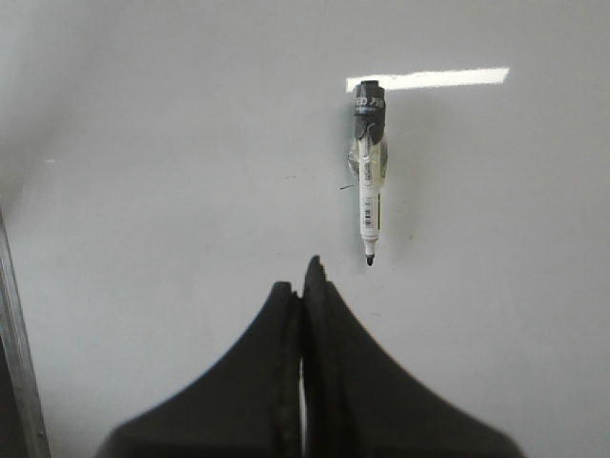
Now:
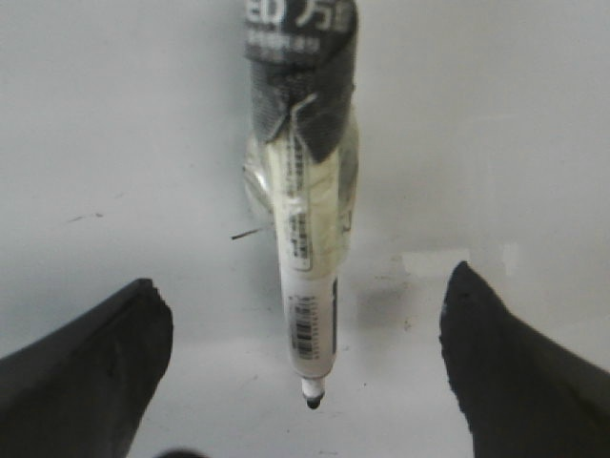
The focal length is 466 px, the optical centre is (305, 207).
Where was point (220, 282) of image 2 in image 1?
[334, 208]
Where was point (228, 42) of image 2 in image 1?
[345, 116]
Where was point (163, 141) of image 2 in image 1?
[321, 148]
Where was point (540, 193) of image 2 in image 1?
[459, 173]
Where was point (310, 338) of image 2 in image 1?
[370, 217]
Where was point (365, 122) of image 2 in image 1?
[390, 143]
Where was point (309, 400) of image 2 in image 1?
[368, 257]
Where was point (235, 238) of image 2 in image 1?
[341, 188]
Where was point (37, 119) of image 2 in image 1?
[283, 139]
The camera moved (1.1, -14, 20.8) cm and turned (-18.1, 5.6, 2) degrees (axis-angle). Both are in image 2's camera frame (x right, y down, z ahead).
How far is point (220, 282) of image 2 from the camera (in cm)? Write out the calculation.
Match in image 1: (334, 208)
Lens distortion: small
Without the rotation = (334, 208) rotated by (18.1, -5.6, -2) degrees = (286, 56)
Parallax in y = 56 - 282 = -226 px
Pixels from centre = 56 - 207 = -151 px
Depth = (focal length * move down - pixels from centre * move ahead) / parallax = (466 * (-14) - (-151) * 20.8) / (-226) = (-6524 - (-3140.8)) / (-226) = -3383.2 / (-226) = 15.0 cm
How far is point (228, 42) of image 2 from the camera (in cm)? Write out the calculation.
Match in image 1: (345, 116)
Lens distortion: small
Without the rotation = (345, 116) rotated by (18.1, -5.6, -2) degrees = (295, -53)
Parallax in y = -53 - 42 = -95 px
Pixels from centre = -53 - 207 = -260 px
Depth = (focal length * move down - pixels from centre * move ahead) / parallax = (466 * (-14) - (-260) * 20.8) / (-95) = (-6524 - (-5408)) / (-95) = -1116 / (-95) = 11.7 cm
